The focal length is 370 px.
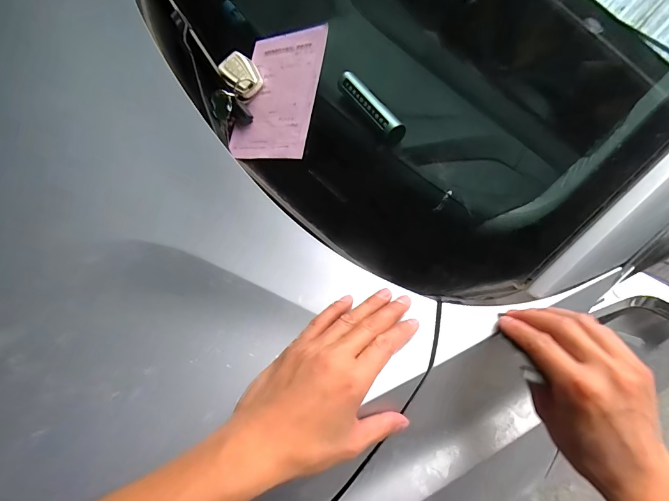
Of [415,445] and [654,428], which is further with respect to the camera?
[415,445]

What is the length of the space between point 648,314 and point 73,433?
1.868ft

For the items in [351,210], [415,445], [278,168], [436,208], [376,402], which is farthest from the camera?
[278,168]

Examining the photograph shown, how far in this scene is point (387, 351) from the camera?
0.922 ft

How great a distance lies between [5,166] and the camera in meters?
0.744

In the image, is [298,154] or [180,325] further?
[298,154]

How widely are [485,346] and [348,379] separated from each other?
150 millimetres

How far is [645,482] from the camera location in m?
0.220

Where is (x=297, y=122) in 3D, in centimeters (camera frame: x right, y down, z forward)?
(-4.6, -16.7, 49.7)

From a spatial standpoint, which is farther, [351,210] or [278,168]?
[278,168]

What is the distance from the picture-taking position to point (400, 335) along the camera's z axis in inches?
11.60

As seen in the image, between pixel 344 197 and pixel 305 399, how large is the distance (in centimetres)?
26.4

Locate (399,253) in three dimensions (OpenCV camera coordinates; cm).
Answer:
(7.2, 0.4, 40.0)

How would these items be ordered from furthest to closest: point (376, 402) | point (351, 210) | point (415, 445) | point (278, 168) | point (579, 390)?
point (278, 168), point (351, 210), point (415, 445), point (376, 402), point (579, 390)

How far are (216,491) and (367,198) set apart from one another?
0.323m

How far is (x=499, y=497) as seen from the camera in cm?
111.3

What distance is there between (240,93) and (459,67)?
12.72 inches

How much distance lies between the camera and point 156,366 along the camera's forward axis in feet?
1.070

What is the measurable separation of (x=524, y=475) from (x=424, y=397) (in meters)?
1.119

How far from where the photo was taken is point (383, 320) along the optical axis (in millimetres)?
301

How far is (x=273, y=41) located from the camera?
556 mm

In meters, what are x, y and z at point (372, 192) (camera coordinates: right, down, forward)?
(0.047, -0.068, 0.436)

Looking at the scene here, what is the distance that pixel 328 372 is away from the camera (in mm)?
258
